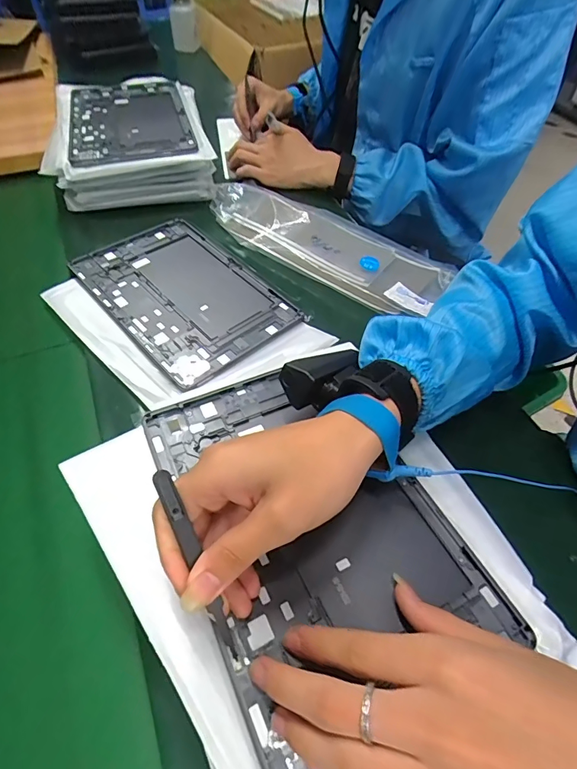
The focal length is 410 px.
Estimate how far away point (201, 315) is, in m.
0.498
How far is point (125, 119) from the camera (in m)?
0.612
